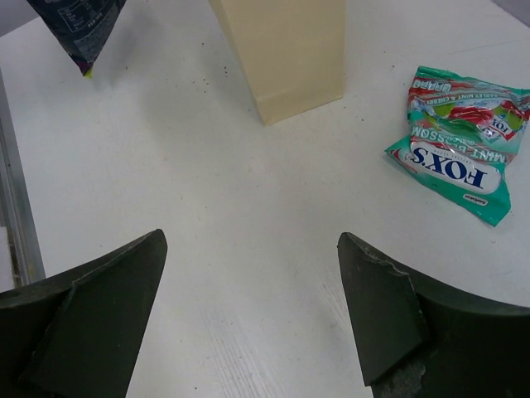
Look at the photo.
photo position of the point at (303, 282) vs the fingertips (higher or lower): Lower.
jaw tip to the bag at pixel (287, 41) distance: 24.8 cm.
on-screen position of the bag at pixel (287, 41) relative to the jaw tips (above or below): Above.
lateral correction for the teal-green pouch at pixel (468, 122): Right.
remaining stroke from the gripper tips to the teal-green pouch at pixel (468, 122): 21.9 cm.
